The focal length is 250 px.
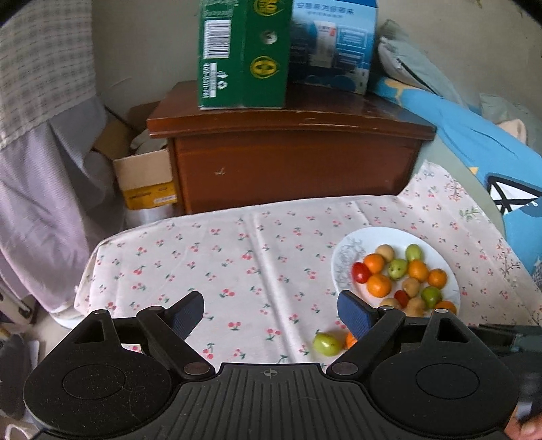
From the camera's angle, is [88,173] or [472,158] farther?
[88,173]

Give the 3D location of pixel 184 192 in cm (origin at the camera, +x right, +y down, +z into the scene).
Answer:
(-13.9, -6.7, 38.4)

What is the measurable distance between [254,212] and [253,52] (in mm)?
245

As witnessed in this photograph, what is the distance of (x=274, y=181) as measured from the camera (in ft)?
1.34

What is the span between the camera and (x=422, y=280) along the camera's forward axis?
0.30 m

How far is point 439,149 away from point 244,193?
380mm

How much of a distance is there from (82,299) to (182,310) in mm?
375

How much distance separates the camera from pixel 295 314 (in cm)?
28.4

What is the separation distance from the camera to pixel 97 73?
47.2 centimetres

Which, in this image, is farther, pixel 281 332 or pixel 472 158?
pixel 472 158

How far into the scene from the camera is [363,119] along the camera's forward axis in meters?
0.34

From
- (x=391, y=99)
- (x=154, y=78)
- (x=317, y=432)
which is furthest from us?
(x=154, y=78)

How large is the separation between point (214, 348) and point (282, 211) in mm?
246

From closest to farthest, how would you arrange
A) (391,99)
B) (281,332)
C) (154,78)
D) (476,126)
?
(281,332) → (476,126) → (391,99) → (154,78)

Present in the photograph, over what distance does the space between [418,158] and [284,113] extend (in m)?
0.32

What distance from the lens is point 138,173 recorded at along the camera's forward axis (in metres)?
0.46

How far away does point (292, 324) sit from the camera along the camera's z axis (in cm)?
27.6

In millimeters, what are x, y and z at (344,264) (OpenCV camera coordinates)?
(97, 41, 329)

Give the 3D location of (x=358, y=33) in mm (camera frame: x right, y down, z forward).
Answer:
(193, -449, 407)

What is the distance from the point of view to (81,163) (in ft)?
1.17

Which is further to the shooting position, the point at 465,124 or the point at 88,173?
the point at 88,173

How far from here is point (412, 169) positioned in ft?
1.50

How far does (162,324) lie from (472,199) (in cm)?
46.2
